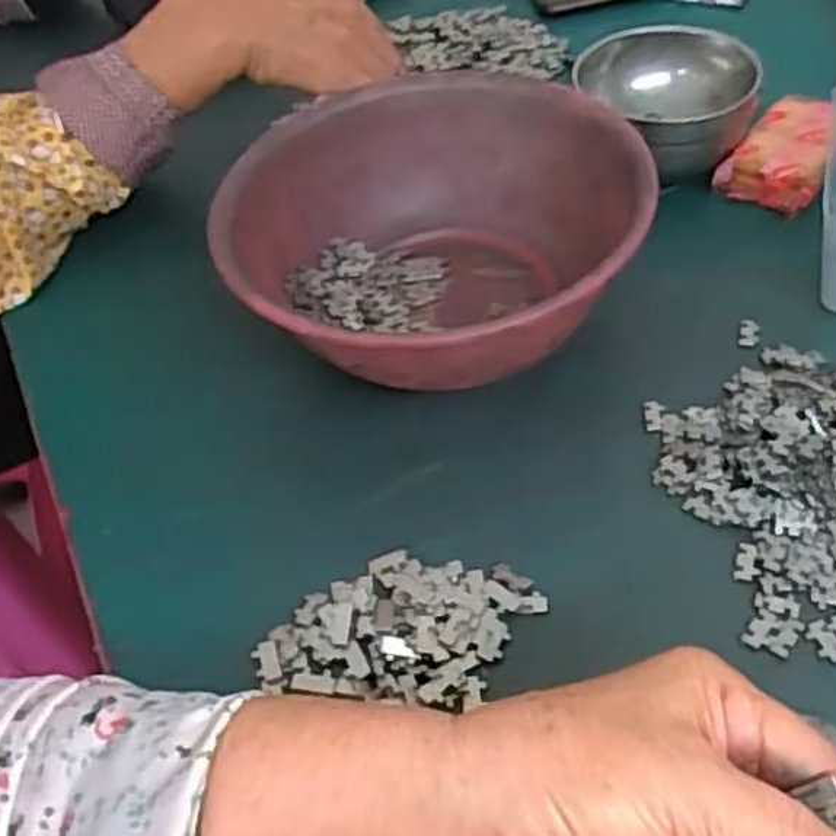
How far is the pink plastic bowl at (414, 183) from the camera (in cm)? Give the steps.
Endpoints: (206, 220), (654, 220)
Actual size ≈ 23.3 cm
Size in pixels = 654 − 206 = 448 px
Focal length ≈ 960 px
Depth = focal length × actual size / size in pixels = 960 × 23.3 / 448 = 49.9 cm
